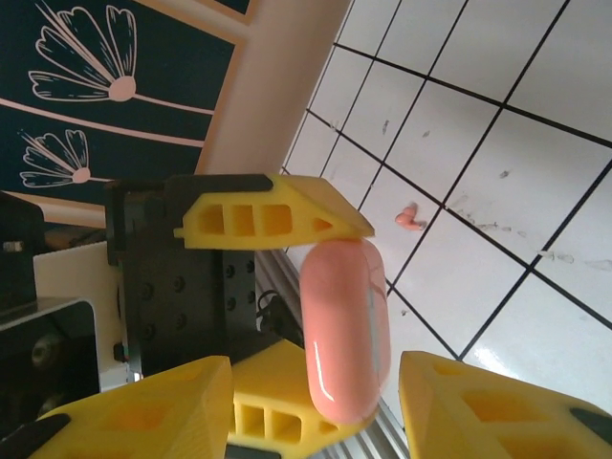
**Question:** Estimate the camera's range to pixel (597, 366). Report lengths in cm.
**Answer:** Looks like 24.8 cm.

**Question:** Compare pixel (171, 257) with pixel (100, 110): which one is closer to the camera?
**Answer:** Pixel (171, 257) is closer to the camera.

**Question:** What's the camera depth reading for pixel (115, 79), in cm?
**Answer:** Looks like 52.5 cm.

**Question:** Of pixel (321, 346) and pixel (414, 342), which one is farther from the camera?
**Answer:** Pixel (414, 342) is farther.

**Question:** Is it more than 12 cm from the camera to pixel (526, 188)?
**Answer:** yep

